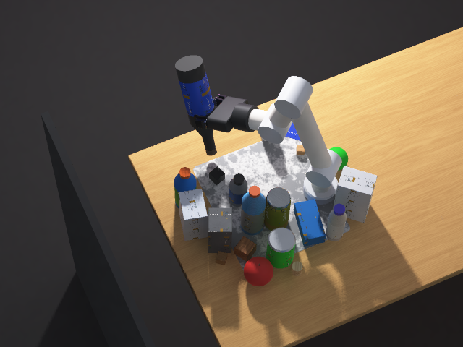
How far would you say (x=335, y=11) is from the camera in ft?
14.614

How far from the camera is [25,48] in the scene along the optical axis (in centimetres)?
434.7

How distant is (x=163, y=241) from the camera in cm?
398.7

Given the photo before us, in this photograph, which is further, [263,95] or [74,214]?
[263,95]

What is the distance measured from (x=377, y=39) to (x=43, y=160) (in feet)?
4.202

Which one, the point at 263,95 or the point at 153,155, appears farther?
the point at 263,95

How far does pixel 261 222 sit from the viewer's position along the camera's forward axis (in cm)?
326.4

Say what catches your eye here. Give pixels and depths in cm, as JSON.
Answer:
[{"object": "cylinder", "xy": [296, 268], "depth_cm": 323.2}]

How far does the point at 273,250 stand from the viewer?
10.434 feet

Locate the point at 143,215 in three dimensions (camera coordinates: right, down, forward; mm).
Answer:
(-292, 141, 4031)

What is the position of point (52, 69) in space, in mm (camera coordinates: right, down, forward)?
(-636, -372, 4307)

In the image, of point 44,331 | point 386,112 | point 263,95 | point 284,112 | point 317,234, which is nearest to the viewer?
point 284,112

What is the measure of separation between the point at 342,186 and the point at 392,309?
822mm

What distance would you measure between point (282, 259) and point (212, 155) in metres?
0.381

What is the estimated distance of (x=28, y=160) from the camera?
4.126 metres

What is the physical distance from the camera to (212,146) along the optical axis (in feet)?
11.064

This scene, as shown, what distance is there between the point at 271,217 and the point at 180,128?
1.032 metres

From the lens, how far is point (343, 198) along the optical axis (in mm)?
3255
